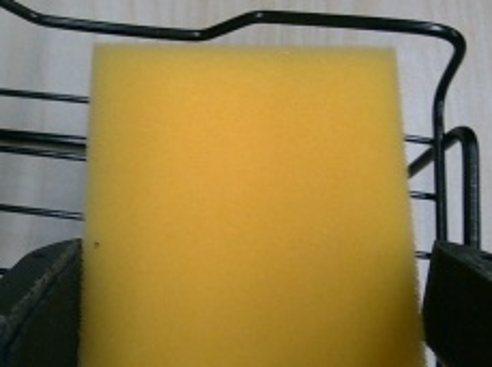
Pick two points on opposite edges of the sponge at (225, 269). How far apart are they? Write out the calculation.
Real size ≈ 6.6 cm
Edge pixels: (84, 269), (415, 269)
Apparent size = 415 − 84 = 331 px
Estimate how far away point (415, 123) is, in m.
0.176
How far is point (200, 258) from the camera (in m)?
0.105
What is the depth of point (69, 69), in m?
0.174
